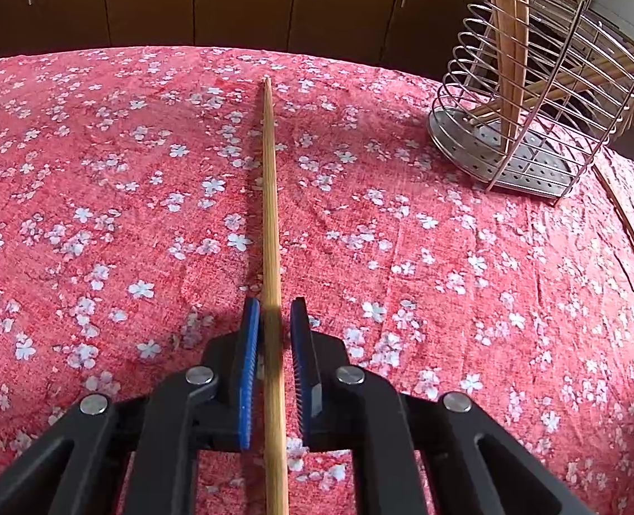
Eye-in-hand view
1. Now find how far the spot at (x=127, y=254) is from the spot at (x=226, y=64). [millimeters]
Approximately 187 mm.
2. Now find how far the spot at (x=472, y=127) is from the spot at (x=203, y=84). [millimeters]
Approximately 202 mm.
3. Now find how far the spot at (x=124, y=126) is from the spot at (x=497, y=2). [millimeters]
Approximately 231 mm.
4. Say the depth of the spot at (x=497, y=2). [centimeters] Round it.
The camera is 13 cm from the spot at (x=497, y=2).
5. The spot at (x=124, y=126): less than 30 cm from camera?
yes
